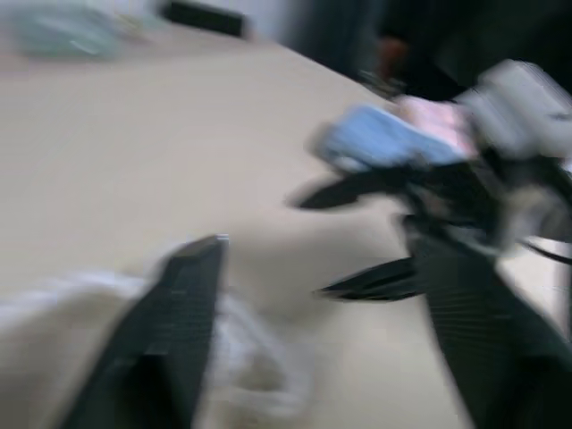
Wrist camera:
distance to point (x=444, y=136) minus distance to point (x=524, y=303) - 0.43 meters
Distance (point (x=524, y=303), point (x=444, y=136)) - 0.48 meters
z offset point (x=265, y=307) from point (x=492, y=270) - 0.15 meters
